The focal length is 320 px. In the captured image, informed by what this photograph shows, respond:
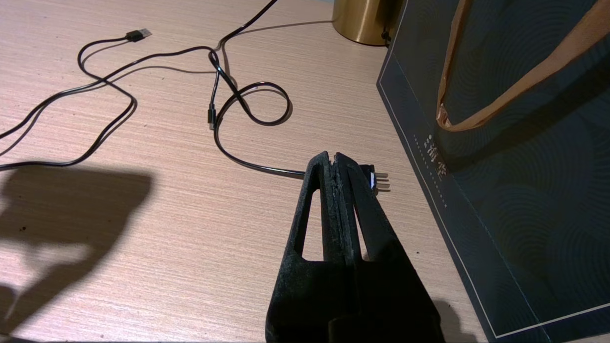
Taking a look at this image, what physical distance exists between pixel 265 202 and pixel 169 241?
8.9cm

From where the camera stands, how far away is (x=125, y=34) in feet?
1.451

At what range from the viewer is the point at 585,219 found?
0.165m

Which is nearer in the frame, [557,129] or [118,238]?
[557,129]

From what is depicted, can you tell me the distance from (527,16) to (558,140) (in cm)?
7.4

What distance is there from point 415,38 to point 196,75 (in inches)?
10.32

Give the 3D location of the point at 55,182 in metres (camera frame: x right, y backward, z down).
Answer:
(-0.235, -0.298, 0.010)

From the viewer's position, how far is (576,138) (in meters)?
0.165

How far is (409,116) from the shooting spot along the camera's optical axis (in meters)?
0.333

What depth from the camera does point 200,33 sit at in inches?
17.98

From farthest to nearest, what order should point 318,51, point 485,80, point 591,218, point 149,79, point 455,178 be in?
point 318,51 > point 149,79 > point 455,178 > point 485,80 > point 591,218

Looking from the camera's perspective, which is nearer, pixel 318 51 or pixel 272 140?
pixel 272 140

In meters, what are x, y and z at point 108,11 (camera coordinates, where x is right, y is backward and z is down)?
(-0.291, -0.472, -0.237)

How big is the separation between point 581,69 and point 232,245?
25.9 cm

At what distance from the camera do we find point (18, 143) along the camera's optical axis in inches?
12.61

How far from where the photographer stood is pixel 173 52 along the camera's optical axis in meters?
0.427

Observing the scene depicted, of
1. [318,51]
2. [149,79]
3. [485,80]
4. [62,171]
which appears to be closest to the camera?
[485,80]

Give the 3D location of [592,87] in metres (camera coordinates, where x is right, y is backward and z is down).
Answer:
(0.141, -0.155, -0.041)

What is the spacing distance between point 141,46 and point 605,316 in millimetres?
519

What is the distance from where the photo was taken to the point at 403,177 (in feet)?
1.092

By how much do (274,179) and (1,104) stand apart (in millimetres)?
316

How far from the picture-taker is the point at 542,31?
17.6 cm

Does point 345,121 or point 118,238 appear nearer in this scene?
point 118,238
